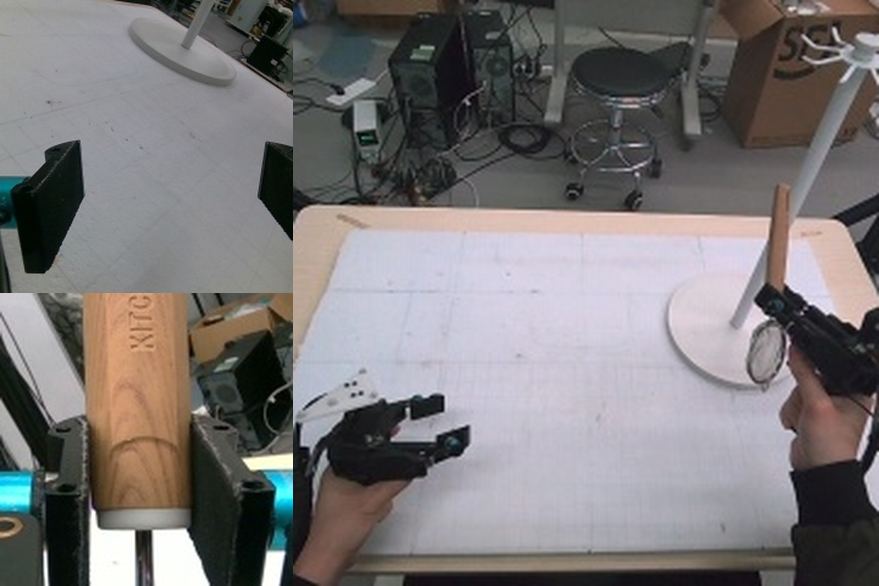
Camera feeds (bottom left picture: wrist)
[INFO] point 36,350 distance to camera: 7.9 feet
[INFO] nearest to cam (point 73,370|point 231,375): Point 231,375
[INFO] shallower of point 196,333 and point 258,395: Point 258,395
